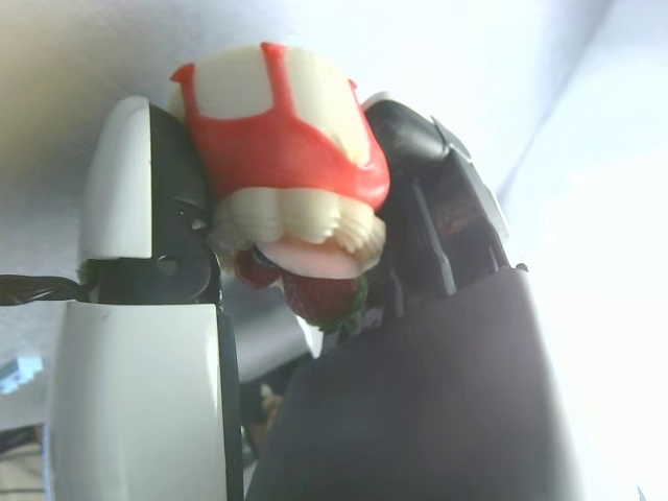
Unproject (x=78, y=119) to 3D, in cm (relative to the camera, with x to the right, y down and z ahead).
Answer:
(-8.9, -4.7, 10.8)

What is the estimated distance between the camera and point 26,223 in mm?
133

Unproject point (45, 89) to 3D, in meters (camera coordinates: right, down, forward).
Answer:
(-0.090, -0.051, 0.096)

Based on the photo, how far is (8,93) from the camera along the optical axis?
3.63 inches

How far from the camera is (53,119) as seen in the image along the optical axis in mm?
105

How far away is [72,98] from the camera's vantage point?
0.336 feet

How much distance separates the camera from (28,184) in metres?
0.119

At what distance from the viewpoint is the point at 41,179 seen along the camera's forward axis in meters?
0.119

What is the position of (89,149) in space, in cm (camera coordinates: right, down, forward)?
(-9.4, -4.1, 11.9)

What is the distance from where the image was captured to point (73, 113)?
0.106 m

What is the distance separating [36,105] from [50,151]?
0.019 m

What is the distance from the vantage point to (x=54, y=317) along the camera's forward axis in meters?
0.203

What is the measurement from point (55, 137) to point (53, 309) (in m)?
0.133

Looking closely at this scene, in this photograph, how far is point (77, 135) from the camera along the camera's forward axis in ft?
0.370

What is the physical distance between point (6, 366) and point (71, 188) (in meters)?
0.186
